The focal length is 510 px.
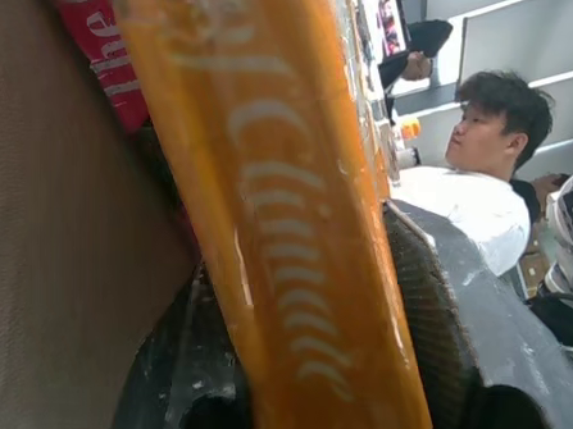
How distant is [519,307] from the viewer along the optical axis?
6.4 cm

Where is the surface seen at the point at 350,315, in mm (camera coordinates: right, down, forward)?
(7, 12, 59)

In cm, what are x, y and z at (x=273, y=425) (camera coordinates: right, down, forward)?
(-0.2, 2.6, 6.2)

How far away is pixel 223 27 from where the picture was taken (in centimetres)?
5.5

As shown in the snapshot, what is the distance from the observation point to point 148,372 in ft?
0.197

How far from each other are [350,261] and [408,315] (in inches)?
0.63

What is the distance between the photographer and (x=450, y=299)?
63 millimetres

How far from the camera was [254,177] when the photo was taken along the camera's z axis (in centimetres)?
5.8

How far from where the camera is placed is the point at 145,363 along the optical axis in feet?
0.201

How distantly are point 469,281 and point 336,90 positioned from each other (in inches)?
1.19

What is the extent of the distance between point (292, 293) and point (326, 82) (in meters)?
0.024

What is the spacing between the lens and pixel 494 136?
3.238 ft

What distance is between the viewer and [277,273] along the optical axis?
5.9 centimetres

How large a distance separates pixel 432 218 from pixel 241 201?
3.5 cm

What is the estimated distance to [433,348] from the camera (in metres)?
0.062

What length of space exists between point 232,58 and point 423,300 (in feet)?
0.127

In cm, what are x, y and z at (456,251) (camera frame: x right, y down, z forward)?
(2.3, 0.5, 7.0)
